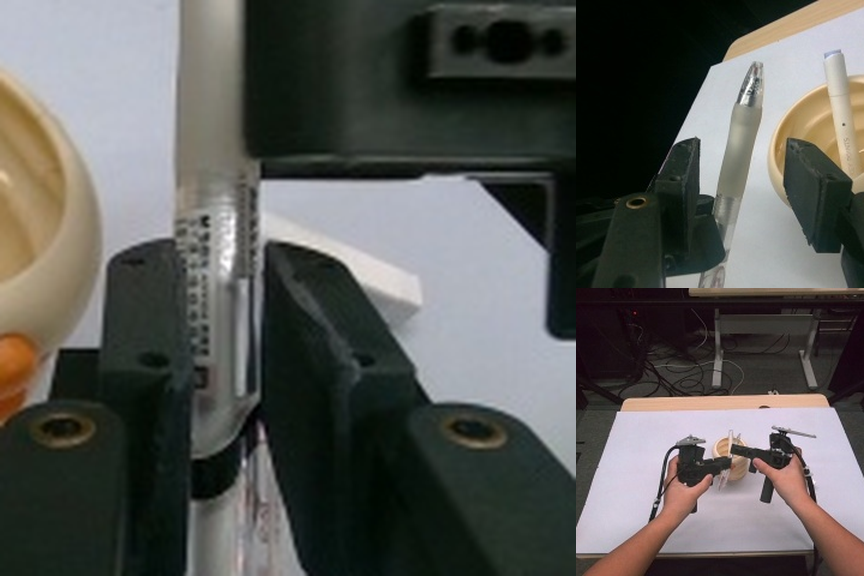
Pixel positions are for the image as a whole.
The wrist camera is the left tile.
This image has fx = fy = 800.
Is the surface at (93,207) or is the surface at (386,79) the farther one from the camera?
surface at (93,207)
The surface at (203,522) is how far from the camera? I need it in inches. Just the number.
3.5
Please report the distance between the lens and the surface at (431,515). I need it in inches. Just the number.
2.6
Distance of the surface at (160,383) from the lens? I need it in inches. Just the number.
2.8
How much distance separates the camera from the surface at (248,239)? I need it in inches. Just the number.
3.7
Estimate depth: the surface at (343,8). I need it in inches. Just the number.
3.0
